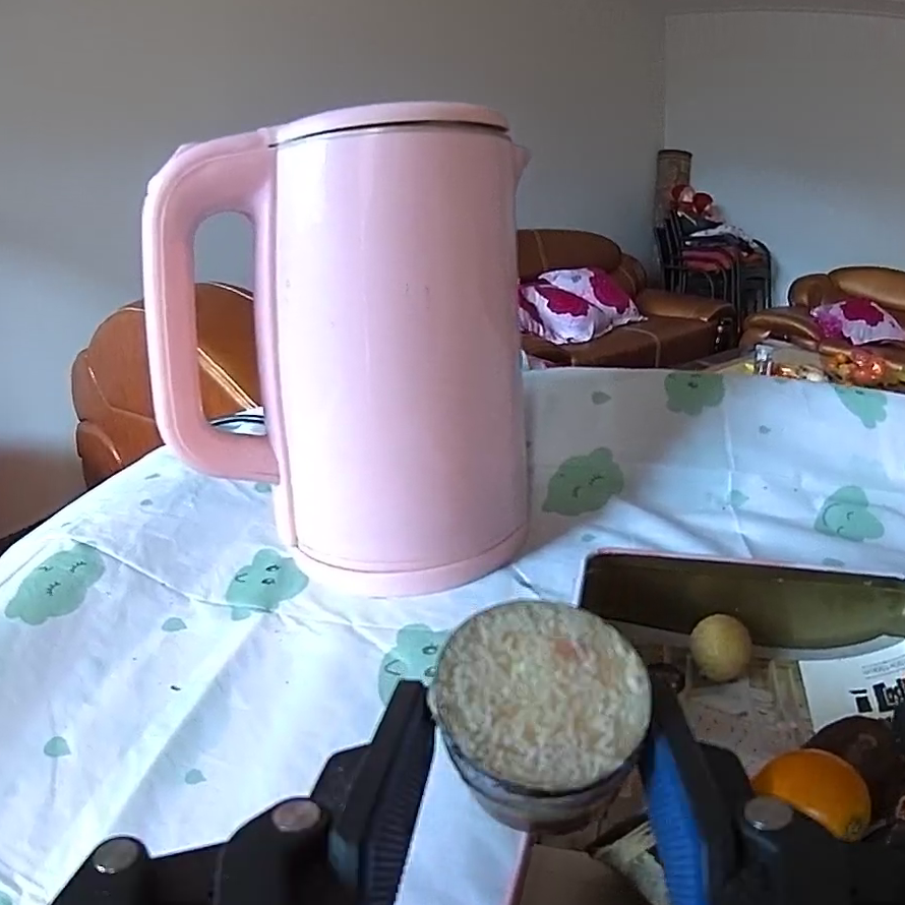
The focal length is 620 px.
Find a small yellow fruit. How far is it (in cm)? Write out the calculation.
Pixel: (722, 649)
Opposite edges: (720, 614), (720, 681)
Size in the image = 681 - 614 = 67 px
True size ~ 2.7 cm
Distance from the camera = focal length * true size / size in the image = 620 * 2.7 / 67 = 25.0 cm
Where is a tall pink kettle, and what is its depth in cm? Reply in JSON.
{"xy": [383, 213], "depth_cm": 22.6}
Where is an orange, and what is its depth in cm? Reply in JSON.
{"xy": [812, 782], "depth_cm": 15.1}
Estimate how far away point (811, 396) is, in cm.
41.5
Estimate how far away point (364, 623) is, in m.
0.276
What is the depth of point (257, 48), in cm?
170.6
